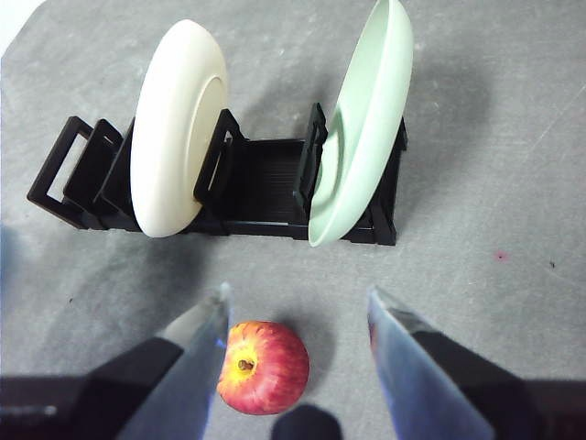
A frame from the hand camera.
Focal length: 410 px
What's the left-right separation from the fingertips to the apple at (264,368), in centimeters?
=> 2.6 centimeters left
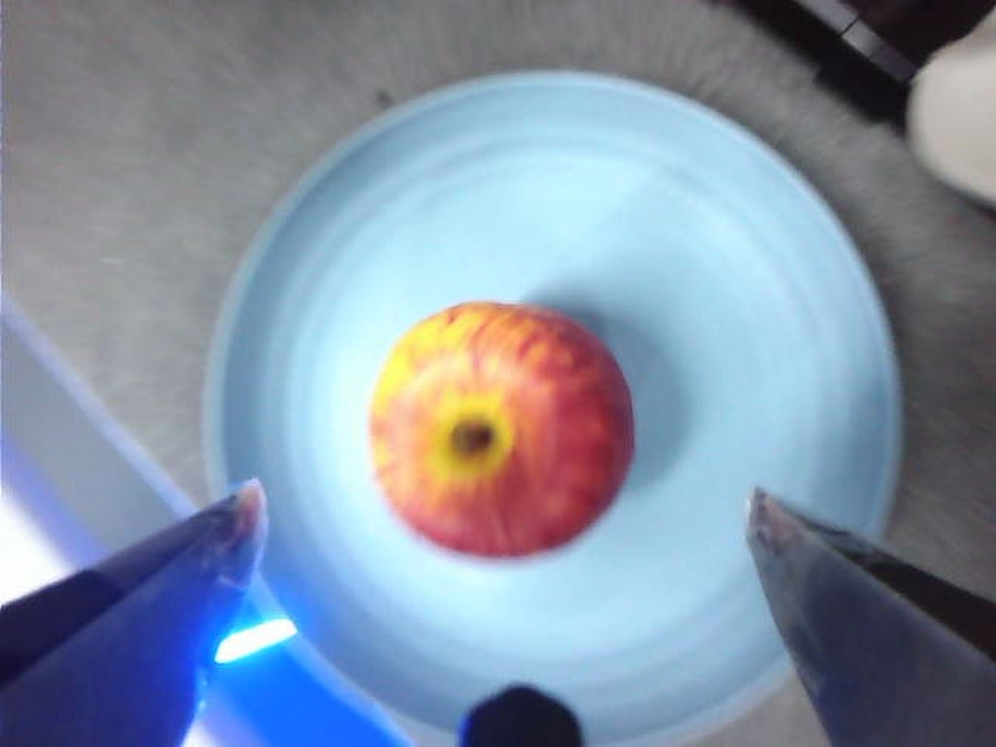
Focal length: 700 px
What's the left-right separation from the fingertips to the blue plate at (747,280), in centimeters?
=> 7.2 centimeters right
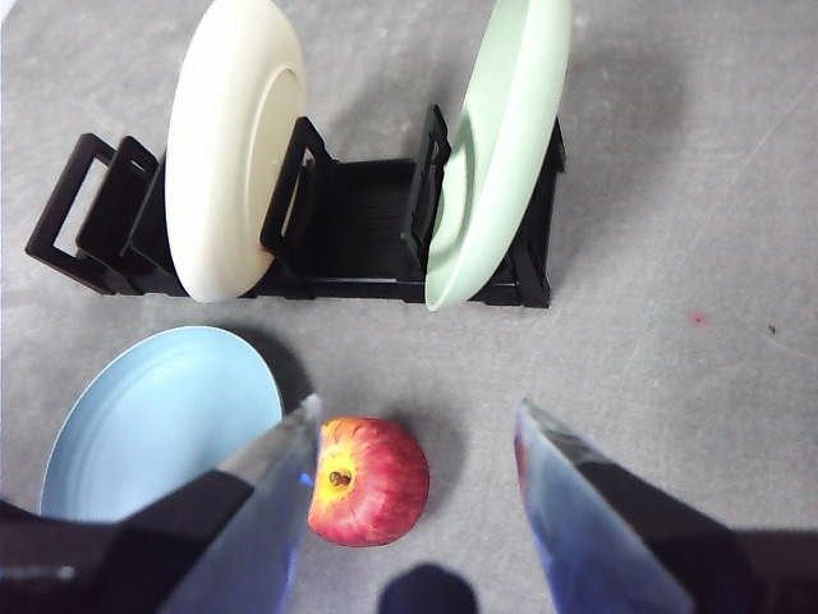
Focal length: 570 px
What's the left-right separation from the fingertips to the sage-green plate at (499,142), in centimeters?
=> 3.3 centimeters right
